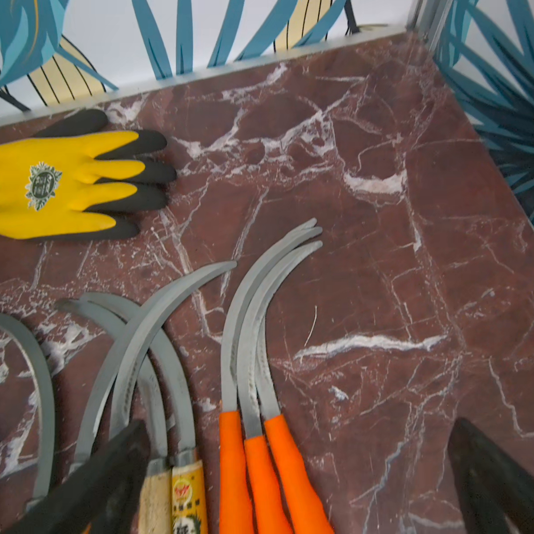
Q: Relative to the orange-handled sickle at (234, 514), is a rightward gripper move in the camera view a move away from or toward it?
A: away from
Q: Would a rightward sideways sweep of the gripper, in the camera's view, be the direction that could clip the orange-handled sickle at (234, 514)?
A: no
